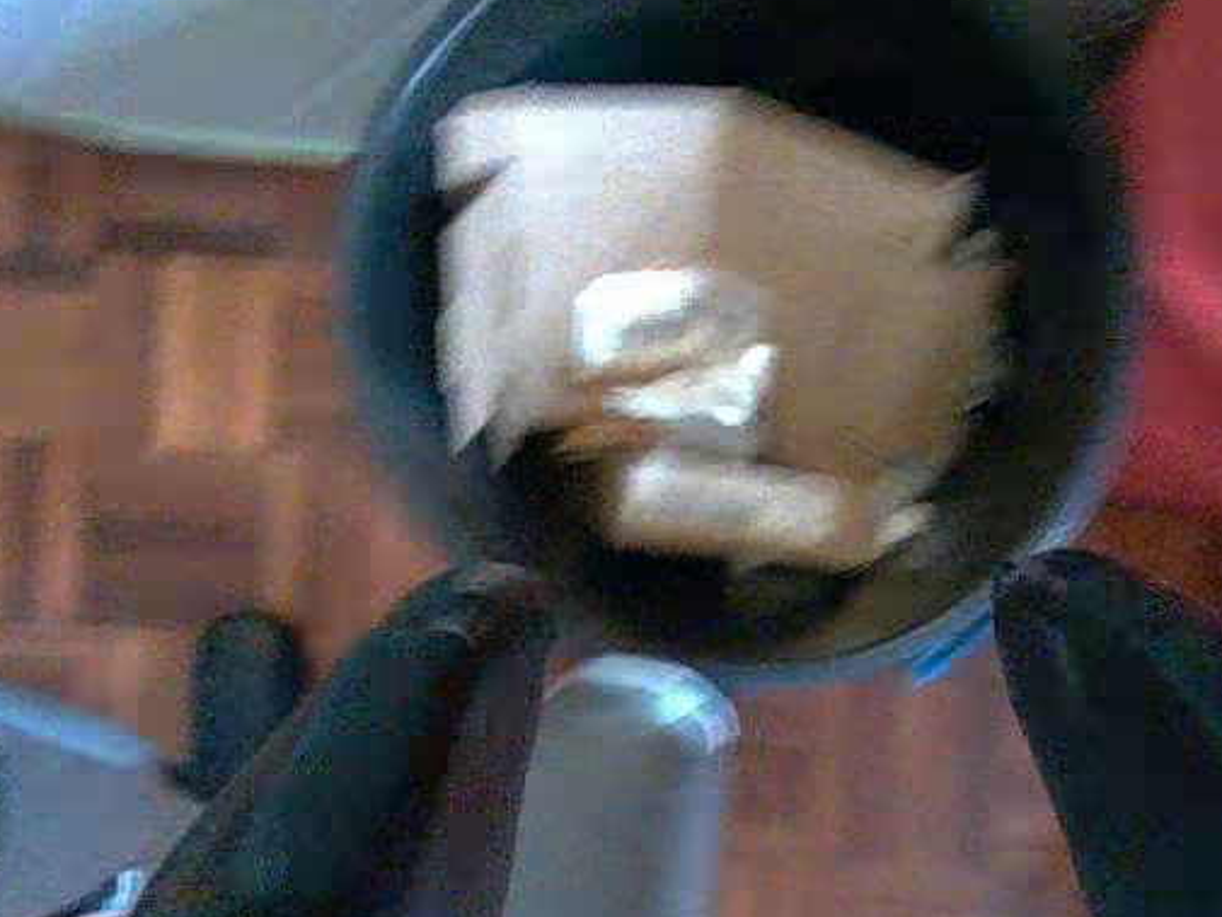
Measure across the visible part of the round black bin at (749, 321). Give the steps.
True size ≈ 28.8 cm
Edges: (349, 321), (1126, 321)
Size in pixels = 1126 - 349 = 777 px
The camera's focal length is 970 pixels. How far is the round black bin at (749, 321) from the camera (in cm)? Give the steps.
Depth = focal length · true size / size in pixels = 970 · 28.8 / 777 = 36.0 cm
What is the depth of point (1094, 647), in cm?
8.1
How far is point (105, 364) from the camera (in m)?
0.656
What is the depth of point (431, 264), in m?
0.405
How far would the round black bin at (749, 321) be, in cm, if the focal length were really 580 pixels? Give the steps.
Depth = focal length · true size / size in pixels = 580 · 28.8 / 777 = 21.5 cm
